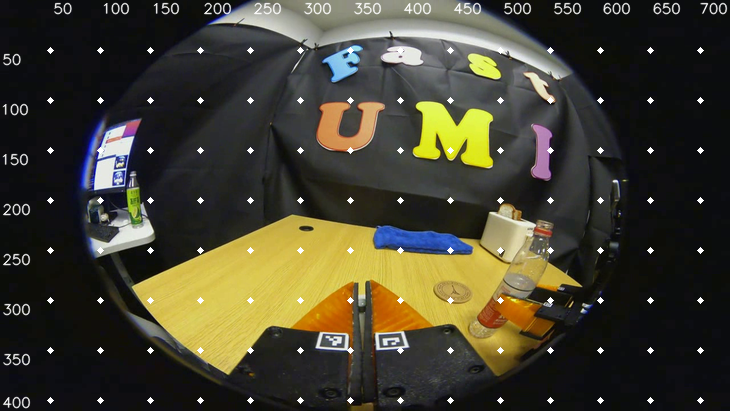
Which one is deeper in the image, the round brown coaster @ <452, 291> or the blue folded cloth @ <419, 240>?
The blue folded cloth.

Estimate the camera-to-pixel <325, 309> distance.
4.0 inches.

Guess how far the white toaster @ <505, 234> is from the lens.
17.8 inches.

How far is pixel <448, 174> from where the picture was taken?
24.7 inches.

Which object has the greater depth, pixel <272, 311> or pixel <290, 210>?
Pixel <290, 210>.

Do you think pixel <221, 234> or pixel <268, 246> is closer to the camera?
Pixel <268, 246>.

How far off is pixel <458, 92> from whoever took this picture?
22.4 inches.

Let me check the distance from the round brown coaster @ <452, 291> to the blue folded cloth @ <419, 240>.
10.4 inches.

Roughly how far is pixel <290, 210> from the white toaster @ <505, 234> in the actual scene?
35.7 inches.

